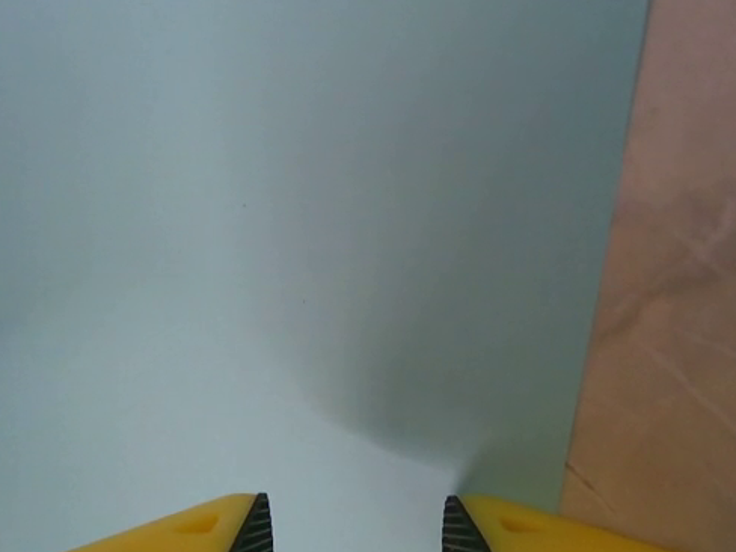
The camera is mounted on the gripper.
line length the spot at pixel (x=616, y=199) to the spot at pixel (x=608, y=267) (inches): 0.3
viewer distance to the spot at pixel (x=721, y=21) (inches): 2.0
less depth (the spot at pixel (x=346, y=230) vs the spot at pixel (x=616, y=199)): spot at pixel (x=616, y=199)
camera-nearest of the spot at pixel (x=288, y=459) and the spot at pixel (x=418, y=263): spot at pixel (x=418, y=263)
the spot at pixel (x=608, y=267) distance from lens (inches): 2.5
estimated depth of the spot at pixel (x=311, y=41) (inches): 3.2
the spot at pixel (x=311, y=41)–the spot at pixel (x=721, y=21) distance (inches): 1.9
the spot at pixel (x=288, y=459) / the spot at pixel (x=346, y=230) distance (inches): 2.2
